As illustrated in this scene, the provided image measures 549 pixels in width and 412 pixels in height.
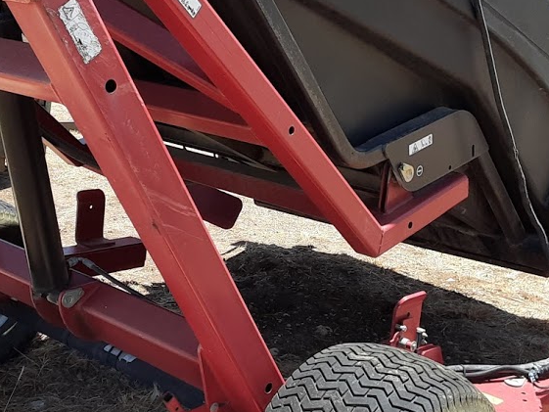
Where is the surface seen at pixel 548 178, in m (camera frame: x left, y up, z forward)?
(-0.95, 0.10, 3.51)

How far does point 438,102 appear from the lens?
3103 millimetres

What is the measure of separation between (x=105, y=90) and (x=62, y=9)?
20 centimetres

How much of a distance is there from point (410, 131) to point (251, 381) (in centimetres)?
90

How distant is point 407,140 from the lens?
2.93 metres

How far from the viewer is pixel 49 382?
3.86m

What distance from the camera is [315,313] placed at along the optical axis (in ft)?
14.9

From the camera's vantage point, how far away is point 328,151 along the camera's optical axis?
2.85 meters

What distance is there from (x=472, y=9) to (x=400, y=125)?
0.41m

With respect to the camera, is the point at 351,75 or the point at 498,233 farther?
the point at 498,233

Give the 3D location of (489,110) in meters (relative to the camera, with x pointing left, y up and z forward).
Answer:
(-0.68, 0.30, 3.17)

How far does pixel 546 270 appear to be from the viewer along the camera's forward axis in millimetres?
3630

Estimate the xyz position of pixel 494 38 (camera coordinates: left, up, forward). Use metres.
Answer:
(-0.68, 0.52, 3.08)

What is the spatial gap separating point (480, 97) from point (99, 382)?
1861mm

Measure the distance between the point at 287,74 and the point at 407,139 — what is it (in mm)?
534

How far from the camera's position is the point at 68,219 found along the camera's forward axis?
19.2 feet

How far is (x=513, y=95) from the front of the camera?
3.23m

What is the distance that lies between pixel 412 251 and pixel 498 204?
1.89 meters

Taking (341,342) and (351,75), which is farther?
(341,342)

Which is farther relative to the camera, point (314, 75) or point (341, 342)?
point (341, 342)

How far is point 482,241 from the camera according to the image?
3.71m

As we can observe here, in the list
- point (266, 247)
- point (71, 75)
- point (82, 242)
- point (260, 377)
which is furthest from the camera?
point (266, 247)

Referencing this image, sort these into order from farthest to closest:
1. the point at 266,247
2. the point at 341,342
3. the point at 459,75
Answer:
the point at 266,247 > the point at 341,342 > the point at 459,75
